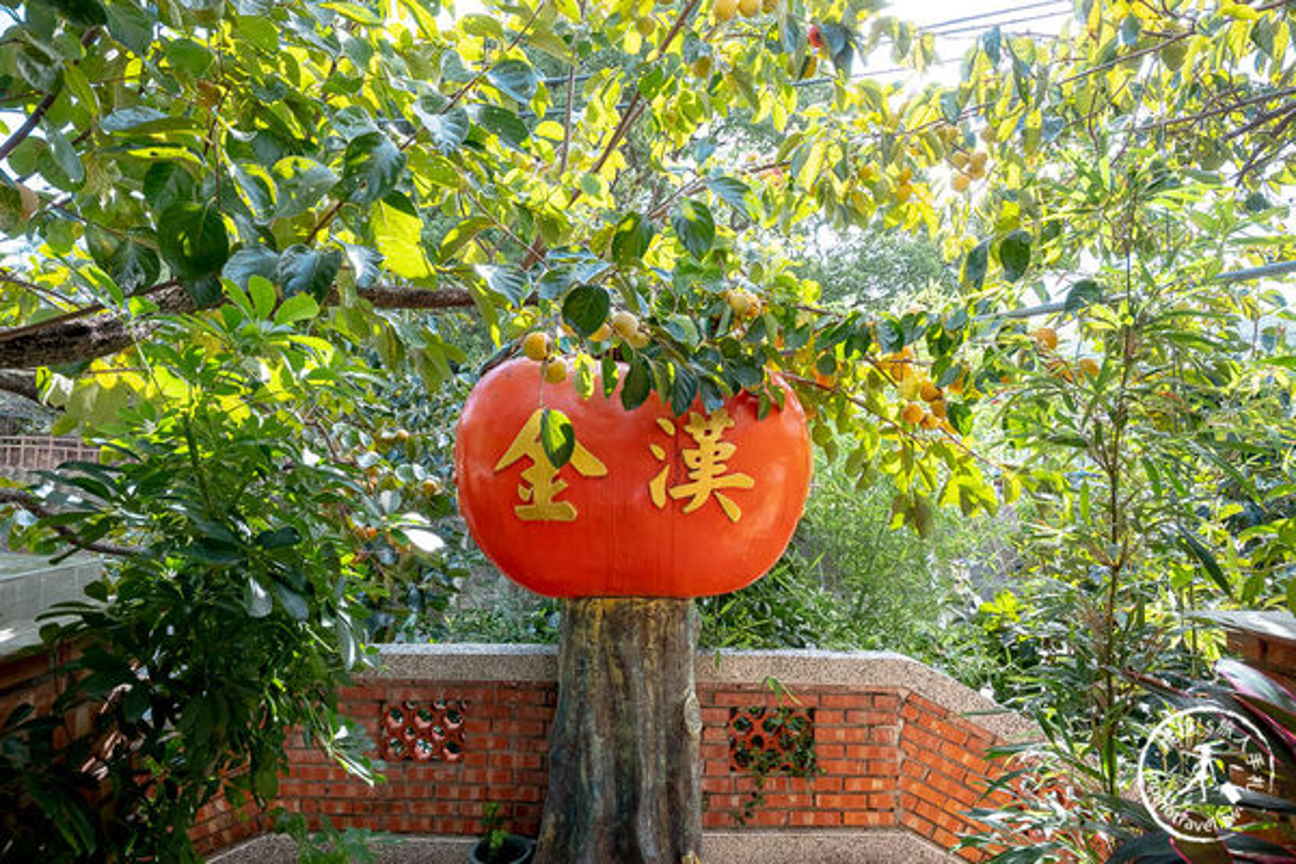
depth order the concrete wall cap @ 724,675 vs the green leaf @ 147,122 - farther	The concrete wall cap.
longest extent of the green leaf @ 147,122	0.14 metres.
